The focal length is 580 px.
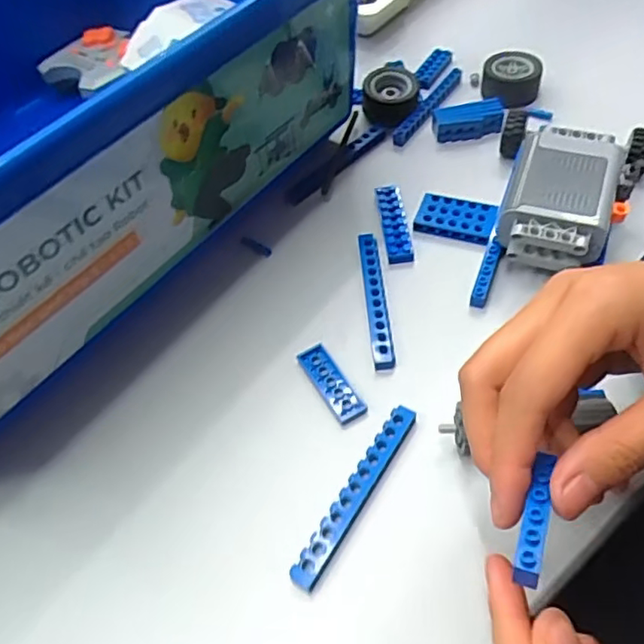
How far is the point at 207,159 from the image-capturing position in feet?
1.034

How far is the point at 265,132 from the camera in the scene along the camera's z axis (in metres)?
0.341

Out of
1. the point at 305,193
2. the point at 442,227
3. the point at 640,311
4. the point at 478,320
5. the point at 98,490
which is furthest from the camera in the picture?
the point at 305,193

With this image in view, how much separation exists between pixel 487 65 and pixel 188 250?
10.80 inches

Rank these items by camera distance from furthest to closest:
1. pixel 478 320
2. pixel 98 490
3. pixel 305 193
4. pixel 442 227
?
pixel 305 193 → pixel 442 227 → pixel 478 320 → pixel 98 490

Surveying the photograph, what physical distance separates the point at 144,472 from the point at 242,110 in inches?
7.84

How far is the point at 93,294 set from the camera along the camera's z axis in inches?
11.53

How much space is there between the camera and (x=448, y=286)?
13.44 inches

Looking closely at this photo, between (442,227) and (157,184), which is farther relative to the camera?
(442,227)

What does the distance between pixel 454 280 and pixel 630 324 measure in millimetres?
156

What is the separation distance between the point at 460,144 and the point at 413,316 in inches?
6.21

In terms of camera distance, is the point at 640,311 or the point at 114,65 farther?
the point at 114,65

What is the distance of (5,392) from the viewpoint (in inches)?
11.04

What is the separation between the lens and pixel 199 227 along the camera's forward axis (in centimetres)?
33.5

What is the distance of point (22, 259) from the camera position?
0.250 meters

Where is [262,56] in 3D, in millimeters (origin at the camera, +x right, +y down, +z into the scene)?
(-31, -139, 304)

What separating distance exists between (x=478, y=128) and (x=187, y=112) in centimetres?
22.1

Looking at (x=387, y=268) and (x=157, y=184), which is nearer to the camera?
(x=157, y=184)

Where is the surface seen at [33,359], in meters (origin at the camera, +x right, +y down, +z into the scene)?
(-0.142, 0.019, 0.285)

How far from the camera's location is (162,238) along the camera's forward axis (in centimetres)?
31.4

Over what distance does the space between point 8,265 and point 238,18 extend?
0.479 feet

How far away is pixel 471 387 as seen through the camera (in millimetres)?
217

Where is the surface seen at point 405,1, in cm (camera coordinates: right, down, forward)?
(7.7, -29.7, 53.8)
